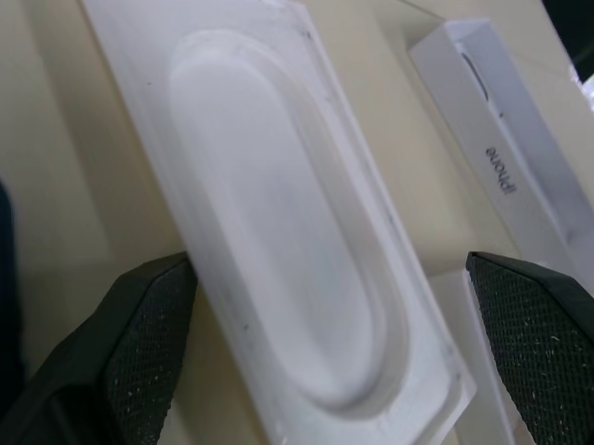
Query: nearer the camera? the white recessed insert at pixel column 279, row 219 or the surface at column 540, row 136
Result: It looks like the white recessed insert at pixel column 279, row 219 is nearer.
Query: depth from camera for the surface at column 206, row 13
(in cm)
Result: 14 cm, roughly.
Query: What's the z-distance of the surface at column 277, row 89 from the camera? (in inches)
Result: The camera is 6 in from the surface at column 277, row 89.
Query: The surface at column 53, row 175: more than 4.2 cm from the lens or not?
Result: Yes.
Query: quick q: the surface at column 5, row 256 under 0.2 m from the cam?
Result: Yes.
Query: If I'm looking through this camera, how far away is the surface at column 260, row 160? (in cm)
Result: It's 13 cm away.
